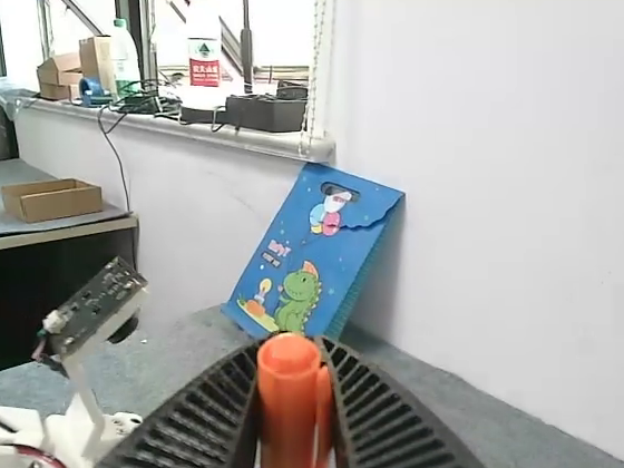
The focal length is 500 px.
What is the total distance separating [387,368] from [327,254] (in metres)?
0.17

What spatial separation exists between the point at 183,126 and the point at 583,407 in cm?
87.0

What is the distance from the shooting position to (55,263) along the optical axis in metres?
1.50

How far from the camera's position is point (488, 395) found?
0.59 meters

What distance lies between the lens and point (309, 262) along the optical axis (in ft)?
2.32

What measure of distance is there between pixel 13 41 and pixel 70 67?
960 millimetres

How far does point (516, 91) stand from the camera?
52.9cm

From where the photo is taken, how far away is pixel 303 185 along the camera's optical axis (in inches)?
30.58

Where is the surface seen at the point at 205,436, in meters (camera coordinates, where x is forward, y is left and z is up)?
(0.088, 0.019, -0.035)

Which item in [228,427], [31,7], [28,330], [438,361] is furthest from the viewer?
[31,7]

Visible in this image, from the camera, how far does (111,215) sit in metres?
1.41

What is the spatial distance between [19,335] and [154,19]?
3.434ft

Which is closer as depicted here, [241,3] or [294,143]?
[294,143]

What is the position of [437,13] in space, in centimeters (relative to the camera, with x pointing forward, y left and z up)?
(59.1, -14.7, 25.8)

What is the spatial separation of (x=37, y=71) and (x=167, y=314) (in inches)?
44.87

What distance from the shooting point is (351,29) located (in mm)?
696

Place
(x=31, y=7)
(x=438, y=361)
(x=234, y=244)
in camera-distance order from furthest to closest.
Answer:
(x=31, y=7)
(x=234, y=244)
(x=438, y=361)

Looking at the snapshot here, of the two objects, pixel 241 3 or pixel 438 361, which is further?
pixel 241 3

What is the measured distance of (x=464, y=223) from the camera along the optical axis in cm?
59.8

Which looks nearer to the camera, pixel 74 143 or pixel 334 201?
pixel 334 201

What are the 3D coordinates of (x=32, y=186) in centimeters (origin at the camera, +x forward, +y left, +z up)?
(147.7, 78.9, 13.3)

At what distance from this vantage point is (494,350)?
58.8cm

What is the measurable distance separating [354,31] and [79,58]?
138.8cm
